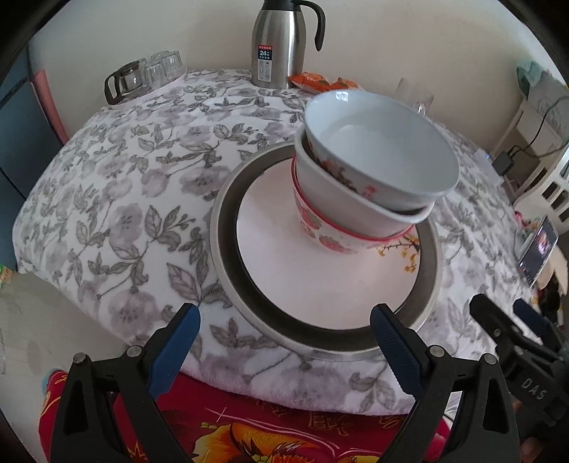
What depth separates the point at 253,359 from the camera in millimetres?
186

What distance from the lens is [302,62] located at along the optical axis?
15.27 inches

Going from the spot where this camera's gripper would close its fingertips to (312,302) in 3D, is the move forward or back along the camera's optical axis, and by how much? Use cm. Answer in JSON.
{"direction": "forward", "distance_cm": 3.7}

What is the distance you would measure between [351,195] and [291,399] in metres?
0.18

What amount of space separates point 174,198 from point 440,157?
0.30 m

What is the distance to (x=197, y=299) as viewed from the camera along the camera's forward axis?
20.9 cm

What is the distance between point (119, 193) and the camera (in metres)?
0.26

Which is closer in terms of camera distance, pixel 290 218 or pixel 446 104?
pixel 290 218

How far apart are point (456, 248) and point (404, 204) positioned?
252 millimetres

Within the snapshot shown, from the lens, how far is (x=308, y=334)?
148mm

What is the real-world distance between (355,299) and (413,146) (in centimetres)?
14.0

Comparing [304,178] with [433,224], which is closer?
[304,178]

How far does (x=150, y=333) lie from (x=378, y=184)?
0.786ft

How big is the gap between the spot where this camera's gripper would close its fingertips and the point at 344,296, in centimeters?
7.5

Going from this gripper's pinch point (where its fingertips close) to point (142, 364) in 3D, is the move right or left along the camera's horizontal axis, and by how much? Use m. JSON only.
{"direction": "left", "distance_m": 0.051}

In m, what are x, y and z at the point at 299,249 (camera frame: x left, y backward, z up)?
(-0.015, -0.205, -0.005)

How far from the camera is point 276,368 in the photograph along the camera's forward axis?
0.602 ft

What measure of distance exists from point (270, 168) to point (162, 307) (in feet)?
0.60

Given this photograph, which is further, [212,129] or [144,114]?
[144,114]

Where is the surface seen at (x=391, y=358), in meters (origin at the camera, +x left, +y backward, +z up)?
(-0.049, -0.080, -0.051)

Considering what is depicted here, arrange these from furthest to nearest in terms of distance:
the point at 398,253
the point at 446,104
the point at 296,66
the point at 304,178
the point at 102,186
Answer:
the point at 446,104 > the point at 296,66 > the point at 102,186 > the point at 398,253 > the point at 304,178

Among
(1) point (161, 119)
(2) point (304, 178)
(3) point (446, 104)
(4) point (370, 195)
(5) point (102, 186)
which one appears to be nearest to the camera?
(4) point (370, 195)

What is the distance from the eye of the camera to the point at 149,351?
6.5 cm

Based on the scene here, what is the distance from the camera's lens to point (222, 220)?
0.18m

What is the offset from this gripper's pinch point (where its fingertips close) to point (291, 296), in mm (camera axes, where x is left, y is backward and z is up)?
(-7, -35, -5)

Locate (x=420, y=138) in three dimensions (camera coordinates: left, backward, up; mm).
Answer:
(-111, -136, 86)

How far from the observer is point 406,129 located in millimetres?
143
